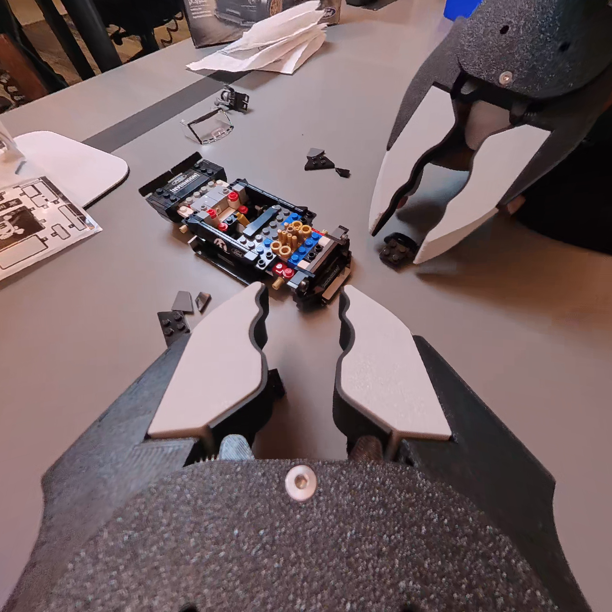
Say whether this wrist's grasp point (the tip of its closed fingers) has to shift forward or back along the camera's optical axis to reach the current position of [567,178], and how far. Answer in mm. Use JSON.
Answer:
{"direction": "forward", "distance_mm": 71}

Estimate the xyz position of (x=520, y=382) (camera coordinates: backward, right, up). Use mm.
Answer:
(-155, 129, -46)

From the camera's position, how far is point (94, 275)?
20.0cm

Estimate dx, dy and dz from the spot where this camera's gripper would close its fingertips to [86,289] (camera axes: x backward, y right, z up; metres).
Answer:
(-0.050, -0.164, 0.003)

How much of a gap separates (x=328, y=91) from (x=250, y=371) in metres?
0.41

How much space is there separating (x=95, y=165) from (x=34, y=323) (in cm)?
18.2

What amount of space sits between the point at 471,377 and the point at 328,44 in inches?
21.93

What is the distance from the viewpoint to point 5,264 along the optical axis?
0.646 ft

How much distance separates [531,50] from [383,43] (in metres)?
0.43

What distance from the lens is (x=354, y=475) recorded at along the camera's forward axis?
0.05 metres

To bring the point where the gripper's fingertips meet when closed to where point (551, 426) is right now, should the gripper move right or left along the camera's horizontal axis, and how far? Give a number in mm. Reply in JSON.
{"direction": "right", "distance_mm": 137}

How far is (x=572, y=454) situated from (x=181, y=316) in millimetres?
241

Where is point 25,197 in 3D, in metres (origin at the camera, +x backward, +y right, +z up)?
(-0.222, -0.243, 0.094)

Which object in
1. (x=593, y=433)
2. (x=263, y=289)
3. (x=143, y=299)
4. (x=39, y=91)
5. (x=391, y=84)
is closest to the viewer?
(x=263, y=289)

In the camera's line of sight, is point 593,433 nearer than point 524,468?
No

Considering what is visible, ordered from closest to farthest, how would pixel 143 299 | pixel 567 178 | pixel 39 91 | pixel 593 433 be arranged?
pixel 593 433, pixel 143 299, pixel 567 178, pixel 39 91

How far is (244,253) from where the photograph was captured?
17.6 cm

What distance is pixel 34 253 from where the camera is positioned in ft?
0.67

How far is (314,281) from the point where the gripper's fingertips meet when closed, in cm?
3.2

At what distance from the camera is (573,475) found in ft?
0.43

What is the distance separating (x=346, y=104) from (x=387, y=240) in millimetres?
239

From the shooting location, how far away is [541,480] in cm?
12.5

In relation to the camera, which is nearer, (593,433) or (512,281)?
(593,433)

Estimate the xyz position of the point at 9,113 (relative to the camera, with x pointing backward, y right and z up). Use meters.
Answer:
(-0.332, -0.384, 0.249)

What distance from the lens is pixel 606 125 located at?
208 mm

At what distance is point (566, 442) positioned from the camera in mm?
139

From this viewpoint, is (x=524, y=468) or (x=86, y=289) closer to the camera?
(x=524, y=468)
